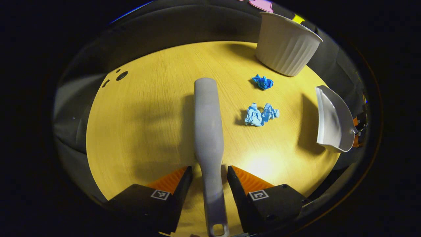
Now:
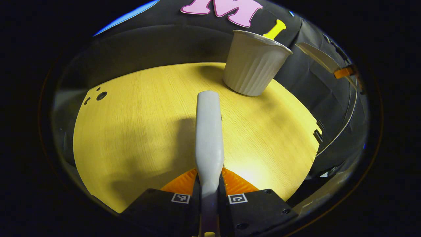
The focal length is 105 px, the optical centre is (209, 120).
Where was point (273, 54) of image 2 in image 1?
moved
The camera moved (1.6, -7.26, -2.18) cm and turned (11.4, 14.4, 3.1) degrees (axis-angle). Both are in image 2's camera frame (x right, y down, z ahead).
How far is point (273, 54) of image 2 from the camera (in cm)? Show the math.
In image 1: it moved, so can't triangulate
Estimated depth ≈ 18.1 cm
